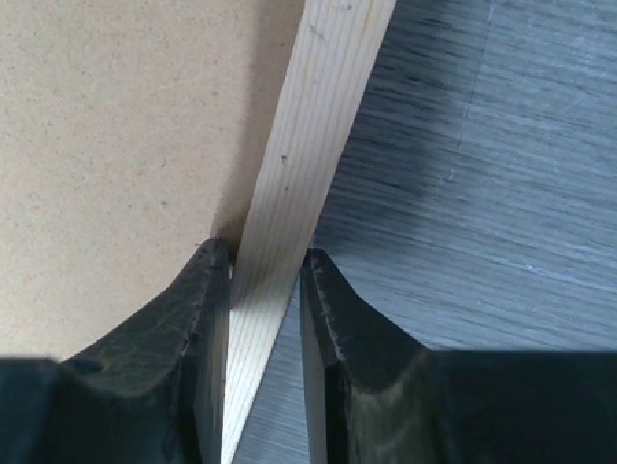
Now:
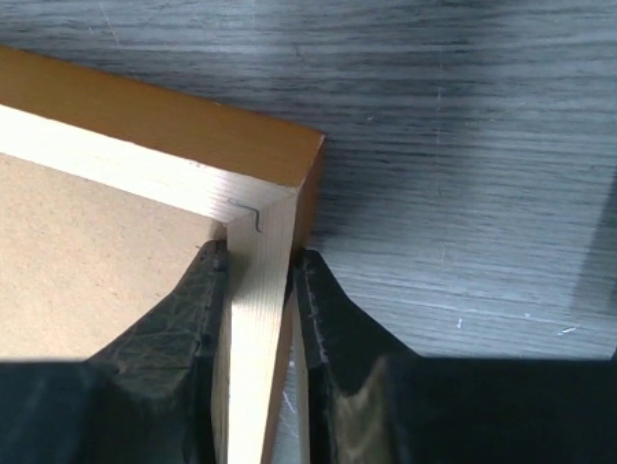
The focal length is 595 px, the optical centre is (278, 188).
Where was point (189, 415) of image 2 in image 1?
on the gripper
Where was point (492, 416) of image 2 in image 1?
on the gripper
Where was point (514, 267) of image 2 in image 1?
out of view
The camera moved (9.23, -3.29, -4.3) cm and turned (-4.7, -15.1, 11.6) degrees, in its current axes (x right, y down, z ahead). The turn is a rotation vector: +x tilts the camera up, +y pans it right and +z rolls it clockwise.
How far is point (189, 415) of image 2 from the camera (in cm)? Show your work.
Same point in image 1: it moves with the camera, so can't triangulate
Estimated depth: about 6.0 cm
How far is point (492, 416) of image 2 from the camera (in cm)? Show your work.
Same point in image 1: it moves with the camera, so can't triangulate
Estimated depth: about 3.3 cm
